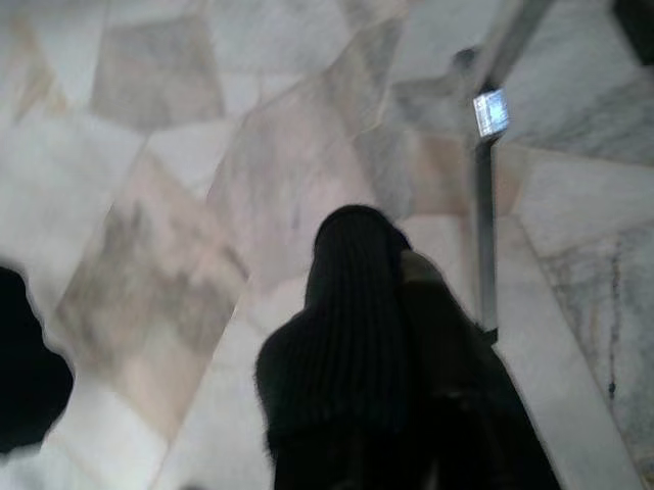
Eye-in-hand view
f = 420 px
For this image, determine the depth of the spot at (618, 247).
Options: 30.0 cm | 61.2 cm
61.2 cm
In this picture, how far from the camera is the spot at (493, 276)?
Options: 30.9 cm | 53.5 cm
53.5 cm
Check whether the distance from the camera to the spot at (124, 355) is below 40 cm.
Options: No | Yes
No
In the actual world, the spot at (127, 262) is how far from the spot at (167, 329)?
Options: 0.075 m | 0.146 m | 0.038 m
0.146 m
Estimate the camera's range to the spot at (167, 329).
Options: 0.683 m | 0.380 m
0.683 m
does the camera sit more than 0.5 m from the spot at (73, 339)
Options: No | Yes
Yes
